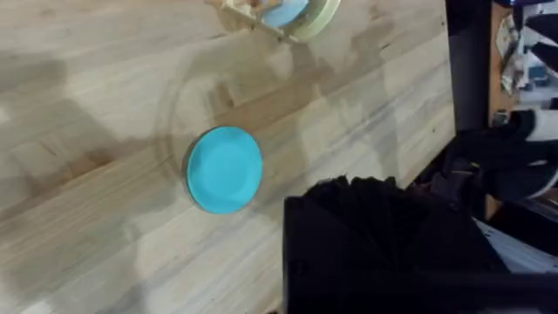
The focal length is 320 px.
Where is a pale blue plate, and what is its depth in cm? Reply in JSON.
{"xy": [223, 171], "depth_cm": 41.6}
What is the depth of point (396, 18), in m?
0.682
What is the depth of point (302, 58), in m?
0.505
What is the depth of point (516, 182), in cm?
143.9
